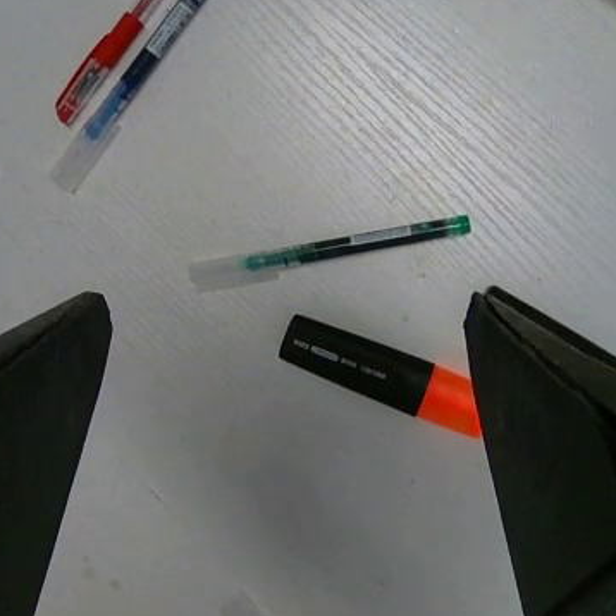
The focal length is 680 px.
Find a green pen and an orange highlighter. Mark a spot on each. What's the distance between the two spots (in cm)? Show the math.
Green pen: at (258, 267), depth ~ 33.9 cm
Orange highlighter: at (381, 372), depth ~ 32.4 cm
Difference across the image ~ 7.8 cm
Depth difference = 33.9 - 32.4 = 1.5 cm
Total distance = sqrt(difference across the image**2 + depth difference**2) = sqrt(7.8**2 + 1.5**2) = 7.9 cm
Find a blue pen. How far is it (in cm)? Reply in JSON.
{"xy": [102, 129], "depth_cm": 34.8}
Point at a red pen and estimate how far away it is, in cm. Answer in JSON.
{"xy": [117, 40], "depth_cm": 34.6}
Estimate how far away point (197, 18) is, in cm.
34.8
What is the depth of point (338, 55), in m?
0.341
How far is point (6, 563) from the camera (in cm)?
10.1
